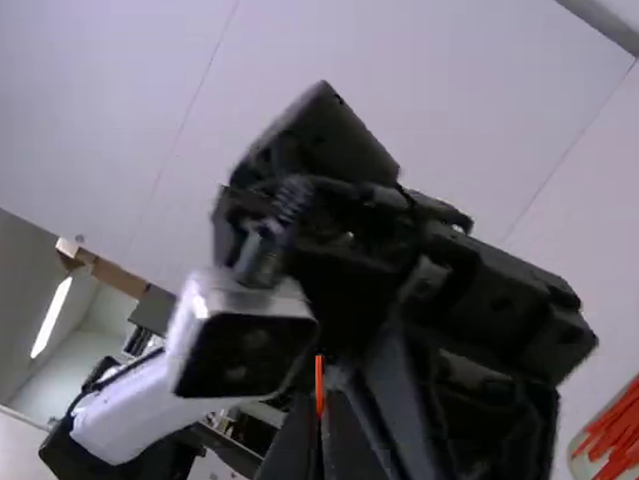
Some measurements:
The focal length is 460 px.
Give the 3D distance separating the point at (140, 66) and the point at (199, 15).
12.5 centimeters.
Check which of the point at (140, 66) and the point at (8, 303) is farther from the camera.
The point at (8, 303).
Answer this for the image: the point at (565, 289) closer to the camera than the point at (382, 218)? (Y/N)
Y.
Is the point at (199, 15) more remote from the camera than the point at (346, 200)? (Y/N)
Y.
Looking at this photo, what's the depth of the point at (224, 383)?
15.3 centimeters.
